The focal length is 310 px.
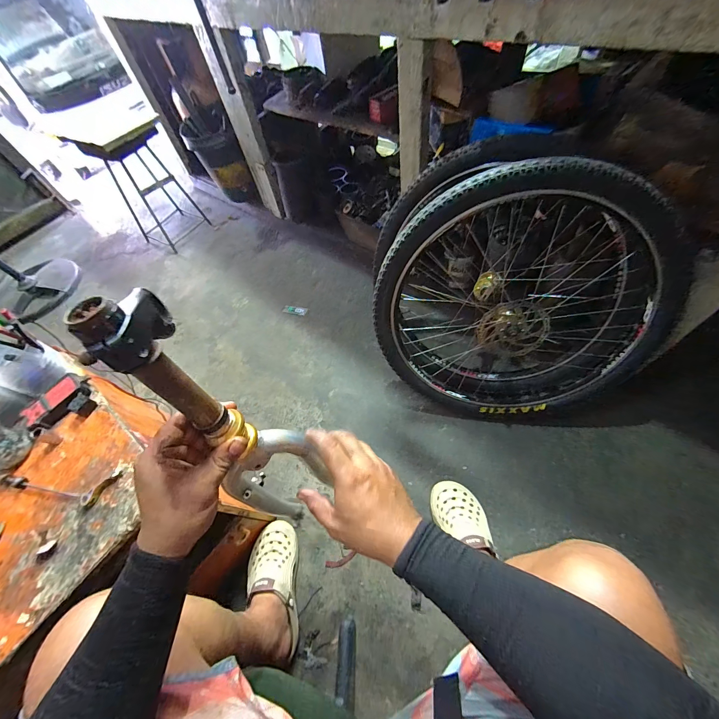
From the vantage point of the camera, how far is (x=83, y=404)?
0.58 m

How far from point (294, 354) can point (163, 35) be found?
1.49 m

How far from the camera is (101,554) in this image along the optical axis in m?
0.46

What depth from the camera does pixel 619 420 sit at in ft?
2.81

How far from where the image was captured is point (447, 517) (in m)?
0.78

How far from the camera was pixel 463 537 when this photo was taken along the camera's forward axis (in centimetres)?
72.4

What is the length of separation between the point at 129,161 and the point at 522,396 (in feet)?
7.10

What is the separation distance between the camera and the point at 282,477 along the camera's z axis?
95.4cm

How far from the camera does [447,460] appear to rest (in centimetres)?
92.3

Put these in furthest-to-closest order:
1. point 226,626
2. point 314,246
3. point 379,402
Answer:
point 314,246 → point 379,402 → point 226,626

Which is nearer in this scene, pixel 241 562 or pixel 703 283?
pixel 703 283

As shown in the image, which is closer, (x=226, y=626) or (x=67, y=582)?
(x=67, y=582)

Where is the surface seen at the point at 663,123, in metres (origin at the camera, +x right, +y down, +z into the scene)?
(0.535, -0.416, 0.551)

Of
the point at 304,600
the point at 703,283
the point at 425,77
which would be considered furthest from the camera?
the point at 304,600

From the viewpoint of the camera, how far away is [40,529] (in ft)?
1.59

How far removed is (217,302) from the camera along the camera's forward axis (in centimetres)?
136.7

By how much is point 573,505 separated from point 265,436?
866mm

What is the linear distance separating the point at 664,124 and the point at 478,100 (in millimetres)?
367

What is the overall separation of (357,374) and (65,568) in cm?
78.7

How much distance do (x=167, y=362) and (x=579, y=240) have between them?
837 millimetres

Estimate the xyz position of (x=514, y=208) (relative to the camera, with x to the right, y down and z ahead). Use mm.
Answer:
(381, -373, 771)

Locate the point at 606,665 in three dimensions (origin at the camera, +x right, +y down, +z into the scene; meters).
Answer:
(0.192, 0.238, 0.244)

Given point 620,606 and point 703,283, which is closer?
point 620,606
